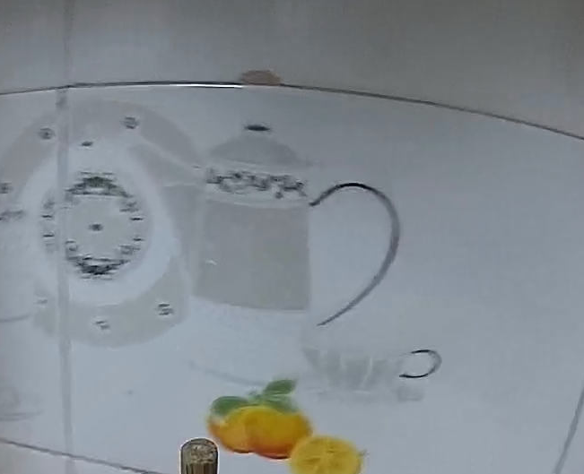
* **the spot at pixel column 280, row 216 camera depth:** 30.3 centimetres.
* **depth at the spot at pixel column 327, row 410:** 31.5 centimetres.
* **the spot at pixel column 562, row 90 observed depth:** 27.8 centimetres.
* **the spot at pixel column 389, row 340 z distance from camera:** 30.6 centimetres.
